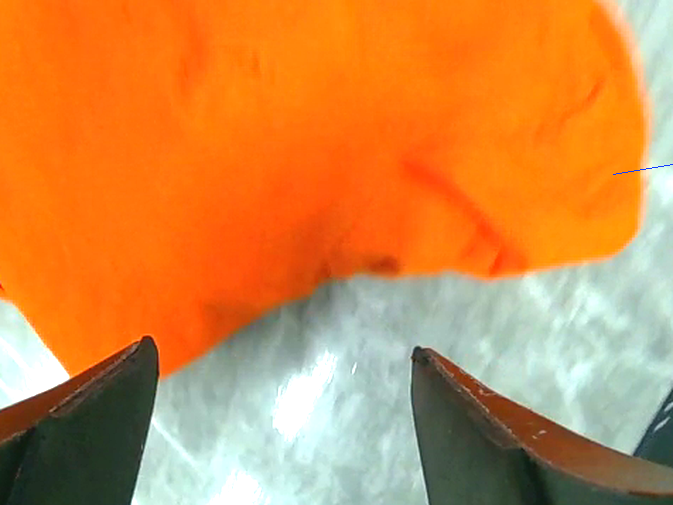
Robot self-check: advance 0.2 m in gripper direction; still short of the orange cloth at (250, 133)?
No.
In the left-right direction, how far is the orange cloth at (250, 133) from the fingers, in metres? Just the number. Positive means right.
-0.015
